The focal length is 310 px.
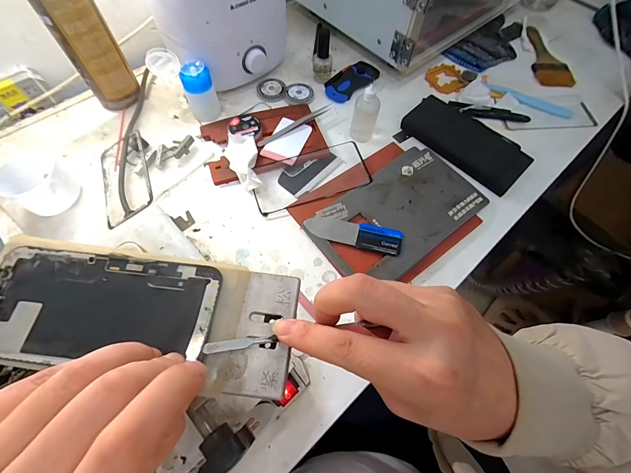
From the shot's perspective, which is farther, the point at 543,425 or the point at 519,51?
the point at 519,51

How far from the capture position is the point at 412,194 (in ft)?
1.35

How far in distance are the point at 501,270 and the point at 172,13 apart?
121.2 cm

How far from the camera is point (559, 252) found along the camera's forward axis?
1.05m

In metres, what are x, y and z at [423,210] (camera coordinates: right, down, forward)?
(0.142, -0.035, 0.401)

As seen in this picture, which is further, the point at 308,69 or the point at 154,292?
the point at 308,69

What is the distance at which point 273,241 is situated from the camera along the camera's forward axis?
1.275 ft

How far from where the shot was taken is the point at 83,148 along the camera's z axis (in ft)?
1.43

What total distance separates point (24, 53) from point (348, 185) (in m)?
0.50

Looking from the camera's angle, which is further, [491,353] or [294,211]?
[294,211]

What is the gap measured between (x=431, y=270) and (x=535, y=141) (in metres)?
0.25

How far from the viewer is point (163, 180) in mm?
416

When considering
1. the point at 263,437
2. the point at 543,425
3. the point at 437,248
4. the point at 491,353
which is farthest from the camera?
the point at 437,248

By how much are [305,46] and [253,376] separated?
57.8 cm

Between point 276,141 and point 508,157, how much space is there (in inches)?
12.81

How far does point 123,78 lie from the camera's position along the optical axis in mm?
444

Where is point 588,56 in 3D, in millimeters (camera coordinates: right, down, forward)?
(544, -360, 610)

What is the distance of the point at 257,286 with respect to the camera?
0.671 feet

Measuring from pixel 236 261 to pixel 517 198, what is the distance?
384 millimetres

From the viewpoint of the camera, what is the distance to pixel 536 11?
0.67m

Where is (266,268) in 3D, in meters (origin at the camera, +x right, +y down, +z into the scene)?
(-0.059, 0.039, 0.372)

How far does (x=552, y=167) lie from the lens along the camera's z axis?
0.45 meters

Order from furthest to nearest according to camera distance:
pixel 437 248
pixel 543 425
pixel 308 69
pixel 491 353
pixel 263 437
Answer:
pixel 308 69 > pixel 437 248 > pixel 263 437 > pixel 543 425 > pixel 491 353
